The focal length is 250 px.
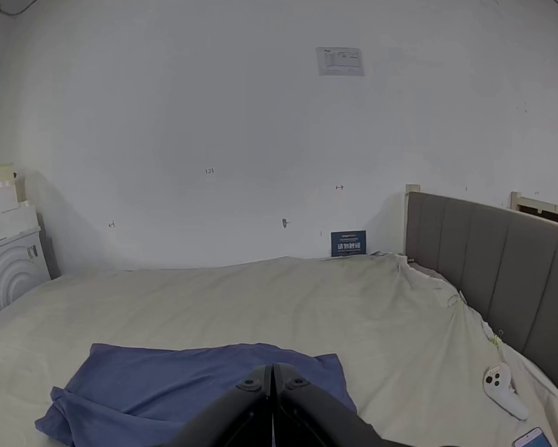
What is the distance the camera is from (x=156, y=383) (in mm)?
406

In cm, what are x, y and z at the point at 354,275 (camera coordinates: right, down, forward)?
(28.7, 19.1, 89.5)

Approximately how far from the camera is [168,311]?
0.728 meters

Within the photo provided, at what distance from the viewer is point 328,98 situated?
3.562 feet

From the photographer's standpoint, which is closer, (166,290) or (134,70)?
(166,290)

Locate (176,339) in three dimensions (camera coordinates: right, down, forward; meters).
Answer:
(-0.273, 0.299, 0.573)

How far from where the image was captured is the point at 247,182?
116.9 centimetres

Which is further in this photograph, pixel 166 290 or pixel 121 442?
pixel 166 290

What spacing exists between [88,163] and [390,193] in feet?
5.480

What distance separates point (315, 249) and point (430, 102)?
992 mm

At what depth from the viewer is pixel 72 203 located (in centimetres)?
121.6

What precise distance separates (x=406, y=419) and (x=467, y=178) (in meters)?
1.301

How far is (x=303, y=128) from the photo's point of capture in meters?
1.117

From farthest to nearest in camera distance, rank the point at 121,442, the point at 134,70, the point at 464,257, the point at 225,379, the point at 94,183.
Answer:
1. the point at 94,183
2. the point at 134,70
3. the point at 464,257
4. the point at 225,379
5. the point at 121,442

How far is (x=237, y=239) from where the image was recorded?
121.5cm

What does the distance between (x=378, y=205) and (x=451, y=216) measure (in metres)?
0.483

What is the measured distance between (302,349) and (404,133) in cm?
109.8

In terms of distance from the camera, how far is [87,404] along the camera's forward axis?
31.7cm

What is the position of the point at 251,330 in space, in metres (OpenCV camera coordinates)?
(-0.073, 0.278, 0.605)

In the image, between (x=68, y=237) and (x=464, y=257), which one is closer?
(x=464, y=257)

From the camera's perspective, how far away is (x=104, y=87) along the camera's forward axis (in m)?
1.088

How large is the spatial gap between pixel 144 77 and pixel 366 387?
1576mm

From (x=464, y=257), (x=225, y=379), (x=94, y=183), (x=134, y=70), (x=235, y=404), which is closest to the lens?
(x=235, y=404)
